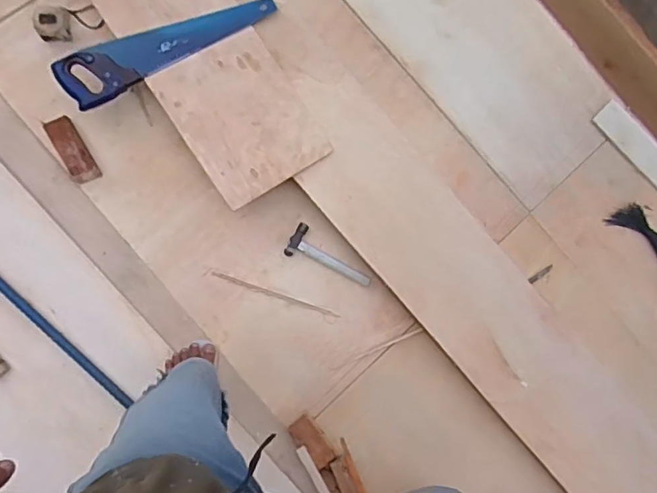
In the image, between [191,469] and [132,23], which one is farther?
[132,23]

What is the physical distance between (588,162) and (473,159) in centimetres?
33.9

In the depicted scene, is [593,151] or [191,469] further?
[593,151]

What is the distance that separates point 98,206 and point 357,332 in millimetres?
712

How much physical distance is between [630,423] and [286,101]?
1.221m

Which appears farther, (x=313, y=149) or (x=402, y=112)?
(x=402, y=112)

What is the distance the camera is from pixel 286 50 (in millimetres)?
1317

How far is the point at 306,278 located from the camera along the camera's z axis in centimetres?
136.7

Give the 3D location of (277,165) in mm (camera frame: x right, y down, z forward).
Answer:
(-122, -196, 1285)

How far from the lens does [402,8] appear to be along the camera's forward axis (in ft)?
5.255

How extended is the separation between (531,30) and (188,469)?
1.505 metres

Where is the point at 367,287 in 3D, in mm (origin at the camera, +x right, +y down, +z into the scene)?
(102, 105, 1349)

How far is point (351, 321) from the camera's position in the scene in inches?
53.65

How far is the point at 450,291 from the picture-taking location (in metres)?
1.316

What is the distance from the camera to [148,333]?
1.291 meters

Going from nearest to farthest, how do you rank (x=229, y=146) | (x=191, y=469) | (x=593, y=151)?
(x=191, y=469)
(x=229, y=146)
(x=593, y=151)

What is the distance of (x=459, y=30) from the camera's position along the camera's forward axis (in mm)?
1582

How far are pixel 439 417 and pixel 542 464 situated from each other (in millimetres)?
289

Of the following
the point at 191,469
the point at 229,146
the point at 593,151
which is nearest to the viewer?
the point at 191,469

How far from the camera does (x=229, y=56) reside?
1305 mm

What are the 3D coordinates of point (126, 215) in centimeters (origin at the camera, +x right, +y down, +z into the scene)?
(-49.6, -7.6, 134.3)

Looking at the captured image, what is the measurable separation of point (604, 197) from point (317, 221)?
0.826 metres

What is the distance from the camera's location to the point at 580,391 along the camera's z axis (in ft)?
4.325
